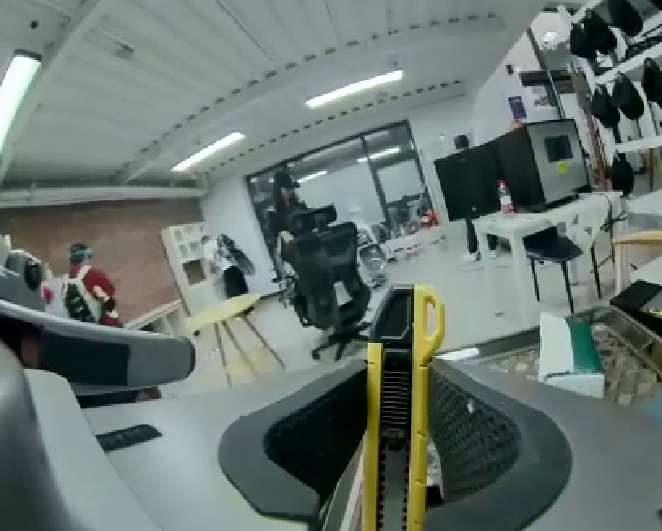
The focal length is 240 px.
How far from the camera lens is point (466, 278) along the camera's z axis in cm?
238.2

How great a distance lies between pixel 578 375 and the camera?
214 mm

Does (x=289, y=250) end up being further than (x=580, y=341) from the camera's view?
Yes

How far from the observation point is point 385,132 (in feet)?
13.51

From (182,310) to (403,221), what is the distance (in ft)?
13.24

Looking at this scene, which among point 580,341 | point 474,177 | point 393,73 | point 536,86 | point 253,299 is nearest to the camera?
point 580,341

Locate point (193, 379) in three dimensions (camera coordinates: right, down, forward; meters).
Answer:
(-1.498, 1.202, 2.504)

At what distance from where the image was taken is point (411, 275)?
321.7 cm

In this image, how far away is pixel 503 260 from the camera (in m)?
2.38

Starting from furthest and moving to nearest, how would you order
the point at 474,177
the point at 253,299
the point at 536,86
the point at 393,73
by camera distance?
the point at 536,86 → the point at 393,73 → the point at 253,299 → the point at 474,177

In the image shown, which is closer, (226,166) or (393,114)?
(393,114)

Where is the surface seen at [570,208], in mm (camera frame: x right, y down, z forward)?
(1196, -275, 849)

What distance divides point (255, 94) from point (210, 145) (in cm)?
96.9

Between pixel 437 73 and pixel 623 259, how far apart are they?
150.99 inches

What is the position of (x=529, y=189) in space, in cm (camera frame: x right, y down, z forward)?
(102.0, -39.4, 96.9)

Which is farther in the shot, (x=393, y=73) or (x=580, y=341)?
(x=393, y=73)

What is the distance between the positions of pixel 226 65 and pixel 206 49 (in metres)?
0.33

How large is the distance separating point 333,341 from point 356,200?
3072 millimetres

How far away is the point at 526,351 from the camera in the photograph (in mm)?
401

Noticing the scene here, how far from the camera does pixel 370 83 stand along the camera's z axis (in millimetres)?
2416

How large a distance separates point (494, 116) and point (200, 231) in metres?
5.88

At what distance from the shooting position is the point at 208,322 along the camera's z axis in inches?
63.90

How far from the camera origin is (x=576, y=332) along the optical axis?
271 millimetres
